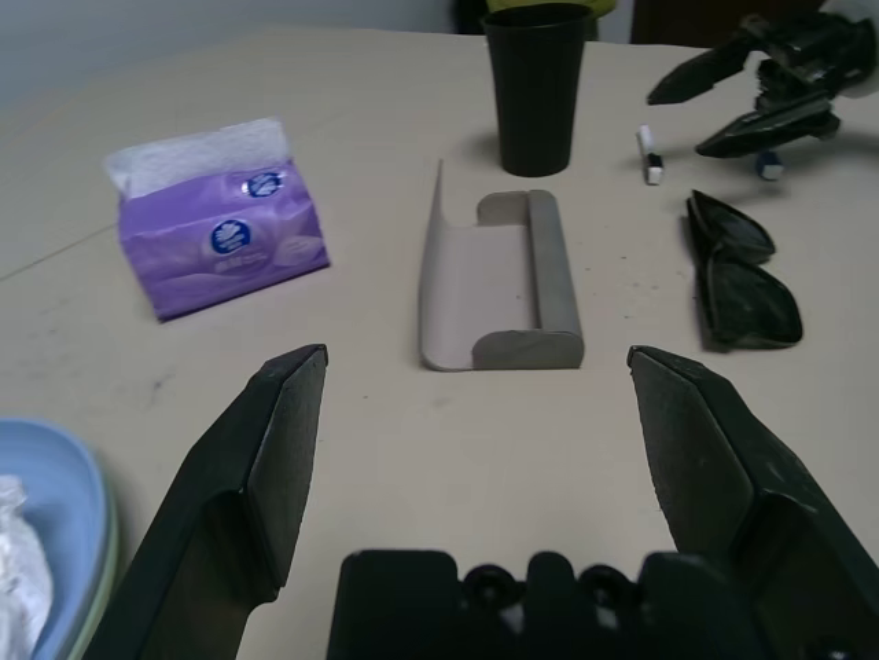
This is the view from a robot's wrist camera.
If the image were rotated a full 360 degrees, which side would the white tissue at (x=142, y=171) be on, left or right?

left

Which has less clearance from the photo's bottom edge, the black cup at (x=536, y=40) or the white tissue at (x=142, y=171)?

the white tissue

In a horizontally flipped print of this photo, which half, right or left, should you tell a friend to check for the blue plate at (x=65, y=508)?

right

Which way would you flick the black cup at (x=536, y=40), right or left from the camera's view, to shrink its gap to the white tissue at (x=142, y=171)?

left

